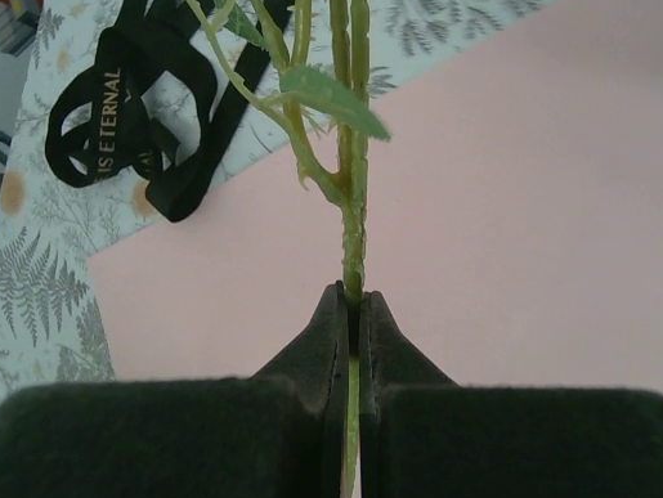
> Okay, how far behind the point at (339, 270) does the point at (56, 153) sit? (Unit: cm)
10.0 centimeters behind.
> Okay, how far behind the point at (596, 342) does the point at (3, 294) sit? (Unit: cm)
25.4 centimeters behind.
> Okay, how far behind the point at (564, 75) does the point at (252, 249) sit? (Unit: cm)
9.8 centimeters behind.
> How far from the camera would you say the point at (314, 119) is? (Unit: cm)
29.5 centimeters or so.
> Compute the norm of the vector from the point at (56, 153) to the point at (339, 270). (Unit: cm)
About 25.4 centimeters.
